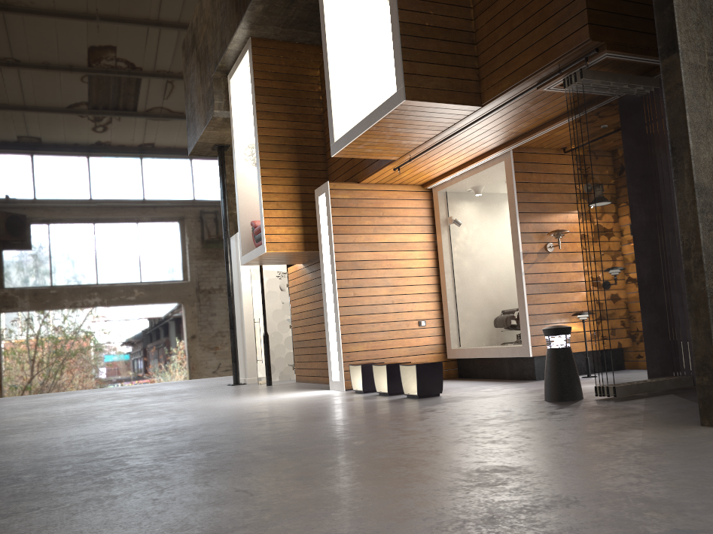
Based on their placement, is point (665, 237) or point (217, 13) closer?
point (665, 237)

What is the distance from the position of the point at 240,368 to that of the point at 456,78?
913 cm

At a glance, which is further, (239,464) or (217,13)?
(217,13)

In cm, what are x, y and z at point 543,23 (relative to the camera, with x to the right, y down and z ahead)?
(172, -224, 623)

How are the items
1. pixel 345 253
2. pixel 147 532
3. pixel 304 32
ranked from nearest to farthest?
pixel 147 532
pixel 345 253
pixel 304 32

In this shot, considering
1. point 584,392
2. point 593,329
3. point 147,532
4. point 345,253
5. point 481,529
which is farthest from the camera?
point 345,253

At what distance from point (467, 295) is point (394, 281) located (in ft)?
3.93

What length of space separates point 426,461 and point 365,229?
21.7 ft

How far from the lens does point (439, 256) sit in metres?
10.4

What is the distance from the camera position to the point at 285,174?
35.8 ft

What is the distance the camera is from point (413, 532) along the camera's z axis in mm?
2322

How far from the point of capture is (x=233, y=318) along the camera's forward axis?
13974 millimetres

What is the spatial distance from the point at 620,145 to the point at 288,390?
649 cm

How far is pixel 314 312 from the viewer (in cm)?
1197

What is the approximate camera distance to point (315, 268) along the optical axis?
11.9 meters

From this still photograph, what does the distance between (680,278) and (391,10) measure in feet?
12.8

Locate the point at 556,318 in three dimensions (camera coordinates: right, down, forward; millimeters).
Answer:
(2624, 676, 8689)

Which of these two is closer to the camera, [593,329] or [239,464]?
[239,464]

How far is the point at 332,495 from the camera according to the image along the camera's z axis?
300cm

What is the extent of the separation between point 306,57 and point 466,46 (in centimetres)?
477

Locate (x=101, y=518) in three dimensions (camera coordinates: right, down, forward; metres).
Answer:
(-1.13, 1.11, 2.92)

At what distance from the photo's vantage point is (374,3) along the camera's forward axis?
896 centimetres

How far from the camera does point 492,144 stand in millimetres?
8569
